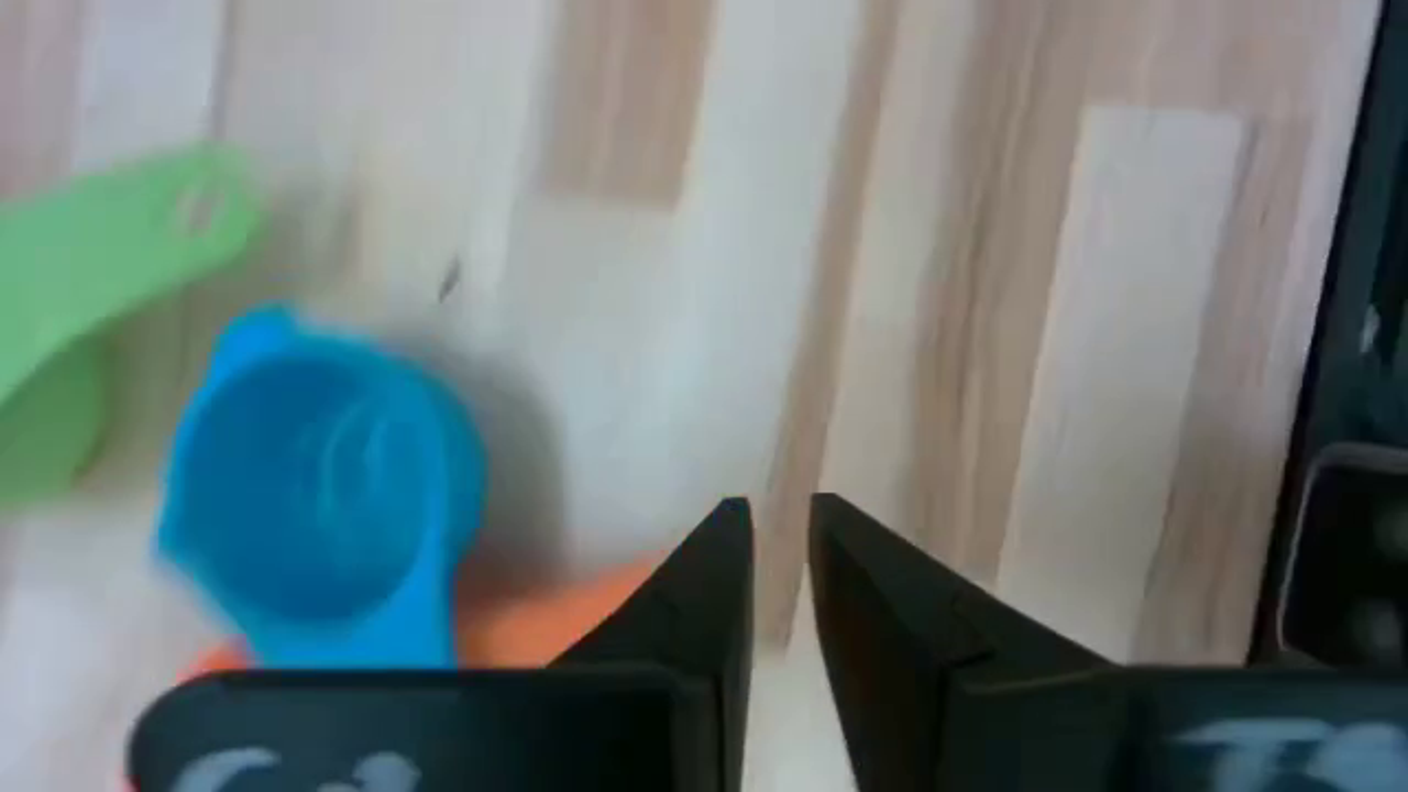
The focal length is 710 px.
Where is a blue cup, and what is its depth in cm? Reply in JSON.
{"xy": [324, 474], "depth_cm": 16.5}
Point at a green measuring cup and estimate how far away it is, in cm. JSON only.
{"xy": [111, 240], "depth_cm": 15.6}
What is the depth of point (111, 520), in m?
0.198
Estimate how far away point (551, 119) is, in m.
0.176
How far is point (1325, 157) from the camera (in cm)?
14.8
